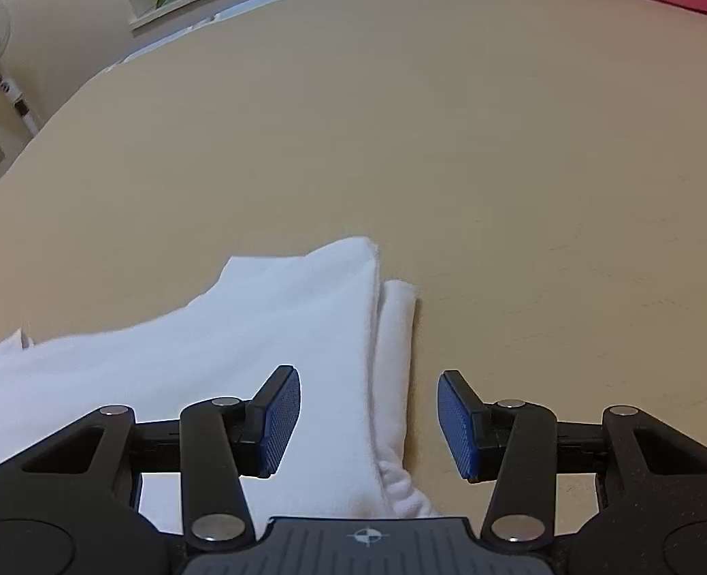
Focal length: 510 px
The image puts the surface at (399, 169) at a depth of 439 millimetres.
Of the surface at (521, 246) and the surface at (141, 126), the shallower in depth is the surface at (521, 246).
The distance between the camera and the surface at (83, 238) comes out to 541 millimetres.
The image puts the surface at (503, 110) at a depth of 466 millimetres.
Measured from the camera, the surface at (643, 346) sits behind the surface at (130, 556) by 196 millimetres.
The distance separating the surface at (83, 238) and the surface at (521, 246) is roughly 481 millimetres.
